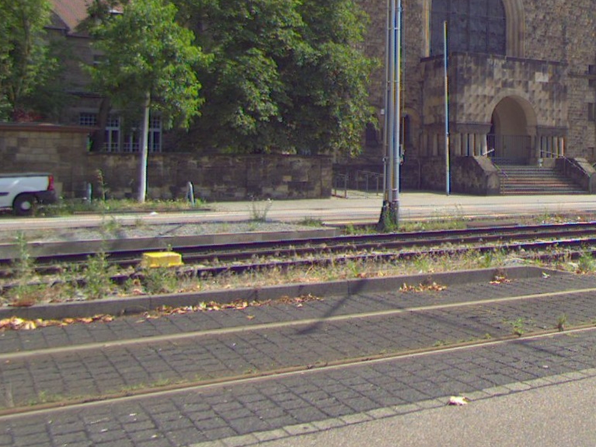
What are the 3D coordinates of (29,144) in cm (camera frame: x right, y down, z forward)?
(-878, -264, 2756)

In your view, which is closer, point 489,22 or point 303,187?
point 303,187

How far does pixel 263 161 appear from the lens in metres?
30.6

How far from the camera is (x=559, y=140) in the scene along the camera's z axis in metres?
44.7

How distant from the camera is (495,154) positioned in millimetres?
39554

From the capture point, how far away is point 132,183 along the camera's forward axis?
94.7 feet

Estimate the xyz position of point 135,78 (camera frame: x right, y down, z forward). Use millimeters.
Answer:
(-5120, -4548, 25731)

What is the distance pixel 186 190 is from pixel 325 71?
7.06m

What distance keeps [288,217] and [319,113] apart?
47.2 ft

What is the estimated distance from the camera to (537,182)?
36688 millimetres

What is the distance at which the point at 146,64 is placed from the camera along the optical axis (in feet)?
80.3

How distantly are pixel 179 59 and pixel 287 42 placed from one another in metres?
7.25

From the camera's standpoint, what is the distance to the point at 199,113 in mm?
29498

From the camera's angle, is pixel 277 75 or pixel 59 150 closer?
pixel 59 150

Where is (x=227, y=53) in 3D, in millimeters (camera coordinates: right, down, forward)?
(-2547, -6059, 28864)

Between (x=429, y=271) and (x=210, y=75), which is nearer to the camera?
(x=429, y=271)

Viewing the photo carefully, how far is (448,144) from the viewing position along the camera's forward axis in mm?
38423

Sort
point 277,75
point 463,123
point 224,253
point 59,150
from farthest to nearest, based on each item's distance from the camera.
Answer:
point 463,123 → point 277,75 → point 59,150 → point 224,253

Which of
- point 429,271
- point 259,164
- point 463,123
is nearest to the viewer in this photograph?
point 429,271

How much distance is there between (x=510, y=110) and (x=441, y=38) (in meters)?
9.73

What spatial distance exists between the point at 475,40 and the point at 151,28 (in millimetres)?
23660

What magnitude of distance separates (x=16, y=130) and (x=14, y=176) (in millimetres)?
4344

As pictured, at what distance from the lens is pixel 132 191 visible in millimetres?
28909
